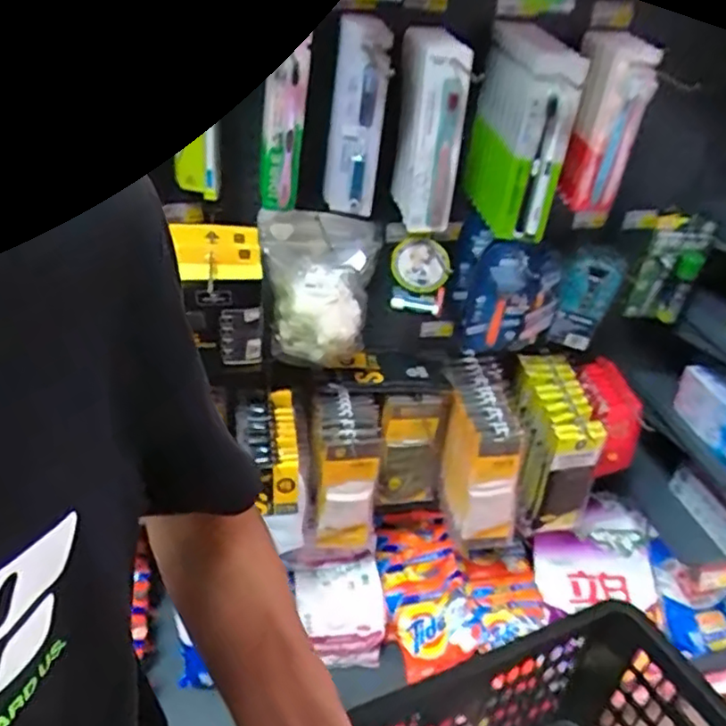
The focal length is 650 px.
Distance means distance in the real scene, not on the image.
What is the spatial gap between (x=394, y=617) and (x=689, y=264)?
0.890m

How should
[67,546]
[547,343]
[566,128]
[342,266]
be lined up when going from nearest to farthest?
[67,546] < [566,128] < [342,266] < [547,343]

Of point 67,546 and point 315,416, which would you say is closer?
point 67,546

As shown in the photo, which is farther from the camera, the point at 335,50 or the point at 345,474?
the point at 345,474

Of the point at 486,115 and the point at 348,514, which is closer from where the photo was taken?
the point at 486,115

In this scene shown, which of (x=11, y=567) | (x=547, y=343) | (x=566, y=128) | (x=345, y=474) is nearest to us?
(x=11, y=567)

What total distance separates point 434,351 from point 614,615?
614 millimetres

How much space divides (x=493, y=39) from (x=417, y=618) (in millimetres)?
1068

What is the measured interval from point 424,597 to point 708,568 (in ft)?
1.798

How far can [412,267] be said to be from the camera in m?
0.999

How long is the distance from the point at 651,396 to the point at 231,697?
1.193m

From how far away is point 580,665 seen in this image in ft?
2.834

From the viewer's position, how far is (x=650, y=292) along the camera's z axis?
122.0 cm

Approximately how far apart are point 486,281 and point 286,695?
0.761m

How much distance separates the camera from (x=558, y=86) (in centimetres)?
80.3

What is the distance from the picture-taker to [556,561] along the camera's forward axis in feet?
4.545

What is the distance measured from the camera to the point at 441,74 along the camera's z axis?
2.687 feet

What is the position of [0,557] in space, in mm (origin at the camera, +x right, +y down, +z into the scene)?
(-120, 65, 215)

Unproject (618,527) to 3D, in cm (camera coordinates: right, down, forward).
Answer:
(56.5, 36.4, 143.3)

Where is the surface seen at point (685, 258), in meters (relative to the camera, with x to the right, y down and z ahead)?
(0.569, -0.185, 1.144)

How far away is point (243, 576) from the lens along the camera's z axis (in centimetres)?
39.8

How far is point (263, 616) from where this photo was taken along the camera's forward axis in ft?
1.253

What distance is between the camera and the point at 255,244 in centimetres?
92.0
